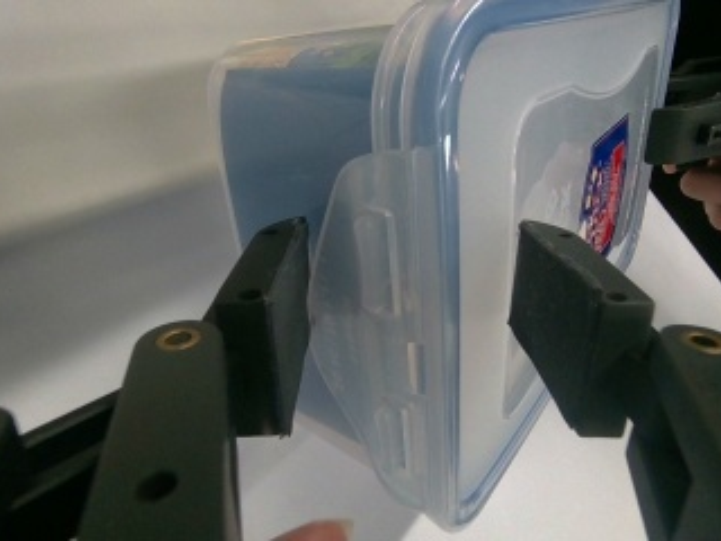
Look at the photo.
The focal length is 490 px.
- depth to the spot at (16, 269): 0.15 m
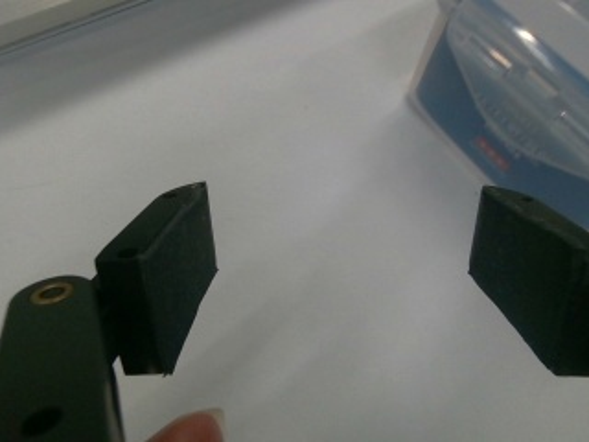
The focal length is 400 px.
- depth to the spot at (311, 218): 0.17 m
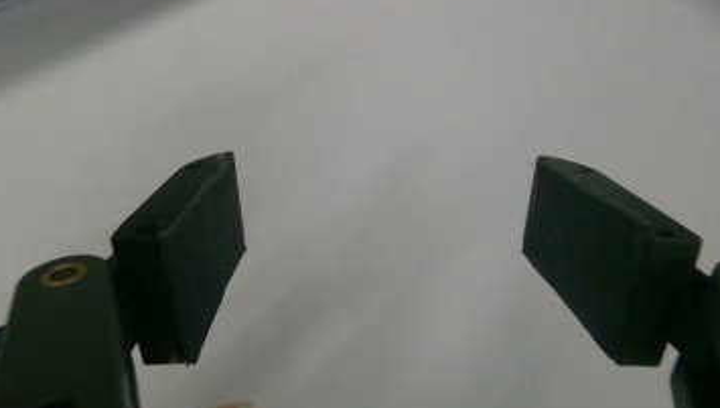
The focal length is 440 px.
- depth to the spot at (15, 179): 0.15 m
